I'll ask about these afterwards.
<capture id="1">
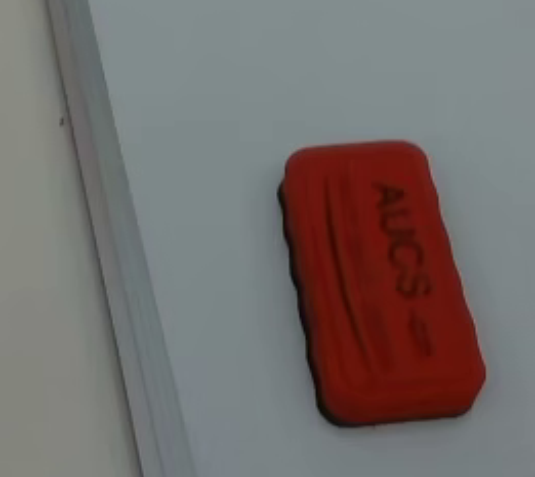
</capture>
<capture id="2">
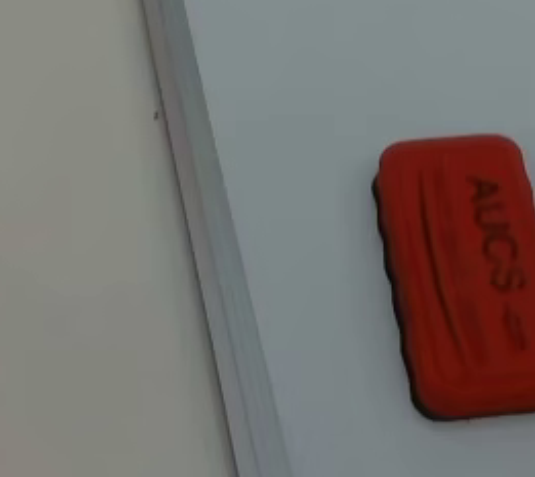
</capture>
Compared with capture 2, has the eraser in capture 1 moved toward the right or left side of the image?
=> Left
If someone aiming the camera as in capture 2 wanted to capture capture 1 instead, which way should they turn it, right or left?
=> Right
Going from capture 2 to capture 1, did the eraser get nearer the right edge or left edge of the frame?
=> Left edge
